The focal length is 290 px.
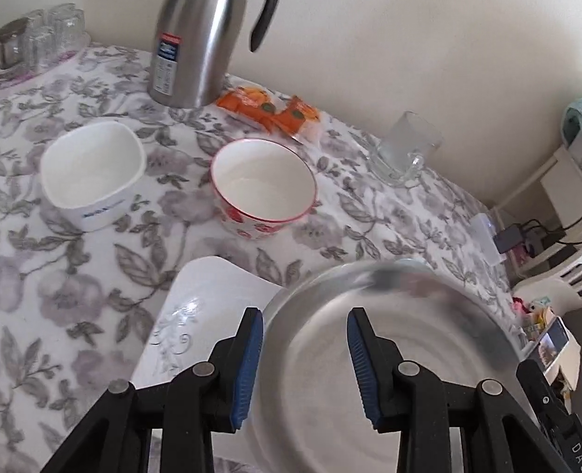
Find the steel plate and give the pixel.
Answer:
(326,396)

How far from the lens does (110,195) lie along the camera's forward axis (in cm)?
21.0

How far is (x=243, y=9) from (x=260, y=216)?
0.295 m

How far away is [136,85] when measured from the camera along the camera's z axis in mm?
375

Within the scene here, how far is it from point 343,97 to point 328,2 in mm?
203

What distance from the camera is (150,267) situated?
0.834 feet

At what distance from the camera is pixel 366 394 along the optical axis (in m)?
0.078

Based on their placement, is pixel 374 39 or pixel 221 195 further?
pixel 374 39

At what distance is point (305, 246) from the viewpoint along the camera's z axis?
336mm

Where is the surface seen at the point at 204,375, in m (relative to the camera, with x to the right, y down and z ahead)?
(-0.025, 0.040, 0.074)

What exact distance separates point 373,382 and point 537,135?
2.438 feet

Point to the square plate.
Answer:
(210, 309)

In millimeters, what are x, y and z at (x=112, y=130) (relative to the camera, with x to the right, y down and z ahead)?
(-194, -115, 251)

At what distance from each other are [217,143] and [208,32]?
15.7 cm

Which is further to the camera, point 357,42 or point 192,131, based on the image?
point 357,42

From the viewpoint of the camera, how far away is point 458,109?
1.586 ft

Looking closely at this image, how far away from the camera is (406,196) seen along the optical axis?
46.9 cm

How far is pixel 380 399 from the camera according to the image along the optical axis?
68mm

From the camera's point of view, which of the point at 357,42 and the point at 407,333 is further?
the point at 357,42
